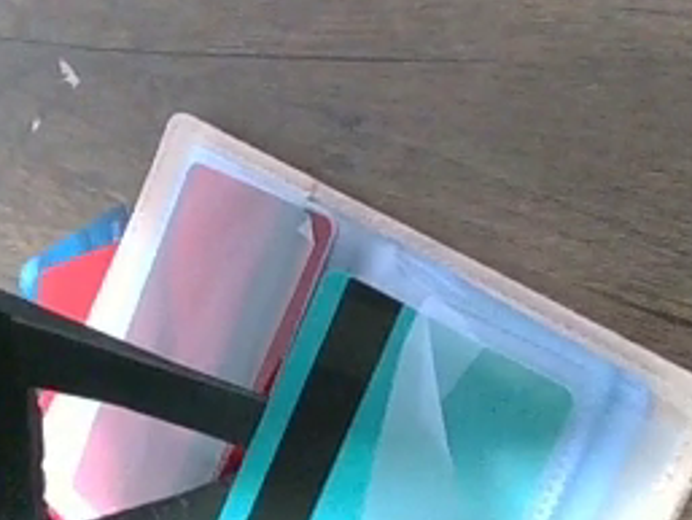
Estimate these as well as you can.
**Now find how far the surface at (475, 300) is from the surface at (601, 141). No need to be exact. Reply in plain English.**
Estimated: 4 cm.

**What depth would a depth sensor at the camera report for the surface at (601, 141)? No need to be exact. Reply in plain English.**
I'd estimate 19 cm.

**What is the distance between the camera and the surface at (394, 111)? No need to be exact. Reply in plain English.**
Estimated at 22 cm.

**Quick one: depth of the surface at (577, 389)? No need to be exact. Reply in plain English.**
18 cm.

**Distance from the surface at (138, 92) to the surface at (394, 111)? No need to be exact. Reply in plain English.**
Close to 10 cm.

**For this image, determine the depth of the surface at (424, 117). No need to be exact. Reply in plain English.**
Approximately 22 cm.

**Is the distance from the camera to the surface at (138, 92) greater than the distance to the surface at (475, 300)? Return a boolean.**
True

